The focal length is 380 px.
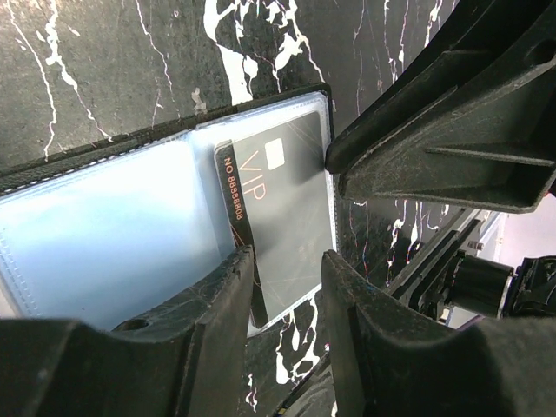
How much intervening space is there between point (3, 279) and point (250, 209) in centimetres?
8.0

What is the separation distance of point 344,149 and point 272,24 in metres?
0.06

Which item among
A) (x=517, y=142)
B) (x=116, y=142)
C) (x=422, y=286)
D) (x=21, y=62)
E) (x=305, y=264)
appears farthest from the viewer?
(x=422, y=286)

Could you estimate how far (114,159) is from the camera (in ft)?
0.36

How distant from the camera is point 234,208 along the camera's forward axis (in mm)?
141

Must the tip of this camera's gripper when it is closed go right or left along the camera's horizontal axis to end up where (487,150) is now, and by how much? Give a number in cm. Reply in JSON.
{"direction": "right", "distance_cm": 7.6}

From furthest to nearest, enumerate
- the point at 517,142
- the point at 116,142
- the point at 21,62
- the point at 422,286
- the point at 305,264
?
the point at 422,286
the point at 305,264
the point at 517,142
the point at 116,142
the point at 21,62

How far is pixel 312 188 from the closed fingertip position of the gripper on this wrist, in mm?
37

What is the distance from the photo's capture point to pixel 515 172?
15.1cm

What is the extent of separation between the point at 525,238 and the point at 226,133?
67.6 cm

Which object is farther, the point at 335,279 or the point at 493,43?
the point at 493,43

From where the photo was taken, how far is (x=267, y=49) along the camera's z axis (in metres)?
0.15

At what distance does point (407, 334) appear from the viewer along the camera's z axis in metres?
0.07

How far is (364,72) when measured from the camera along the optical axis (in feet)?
0.69

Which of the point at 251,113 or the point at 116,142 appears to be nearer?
the point at 116,142

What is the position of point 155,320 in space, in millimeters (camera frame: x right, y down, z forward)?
(-26, 23, 79)

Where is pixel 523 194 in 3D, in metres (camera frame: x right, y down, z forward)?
(0.100, -0.006, 0.149)

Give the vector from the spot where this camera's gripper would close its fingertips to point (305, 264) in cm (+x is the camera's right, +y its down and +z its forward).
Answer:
(1.0, 0.8, 2.9)

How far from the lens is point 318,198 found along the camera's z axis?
6.87 inches

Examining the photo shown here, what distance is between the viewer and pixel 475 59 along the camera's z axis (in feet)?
0.47

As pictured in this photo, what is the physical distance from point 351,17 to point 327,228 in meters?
0.11

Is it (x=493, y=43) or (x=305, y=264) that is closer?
(x=493, y=43)

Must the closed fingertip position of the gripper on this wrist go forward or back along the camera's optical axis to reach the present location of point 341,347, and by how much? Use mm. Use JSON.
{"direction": "back", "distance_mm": 59}

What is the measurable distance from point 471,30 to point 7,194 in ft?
0.54

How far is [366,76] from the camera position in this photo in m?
0.21

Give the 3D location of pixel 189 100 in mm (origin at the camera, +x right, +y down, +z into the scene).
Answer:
(-31, -38, 132)

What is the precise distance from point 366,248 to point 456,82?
5.47 inches
